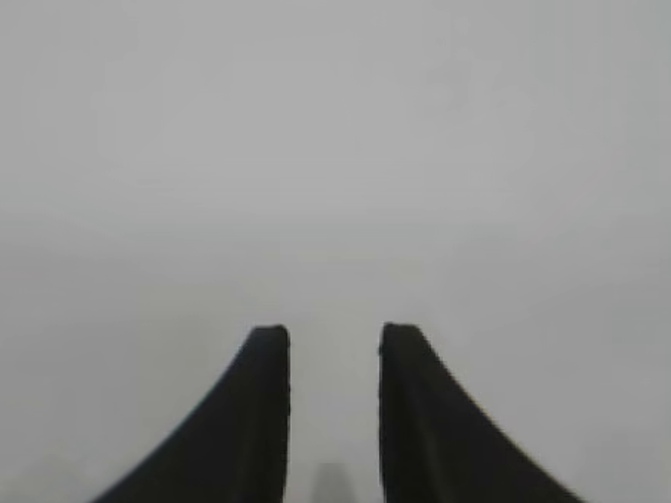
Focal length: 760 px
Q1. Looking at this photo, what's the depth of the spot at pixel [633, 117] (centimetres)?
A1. Around 26.2 cm.

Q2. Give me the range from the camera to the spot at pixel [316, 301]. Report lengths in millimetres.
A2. The spot at pixel [316, 301] sits about 214 mm away.

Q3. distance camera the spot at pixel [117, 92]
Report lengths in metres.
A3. Around 0.266 m.

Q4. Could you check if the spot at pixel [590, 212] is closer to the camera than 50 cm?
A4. Yes

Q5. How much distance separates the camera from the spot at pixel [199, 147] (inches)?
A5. About 9.8 in from the camera.

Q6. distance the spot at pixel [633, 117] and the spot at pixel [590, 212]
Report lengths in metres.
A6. Looks like 0.050 m.

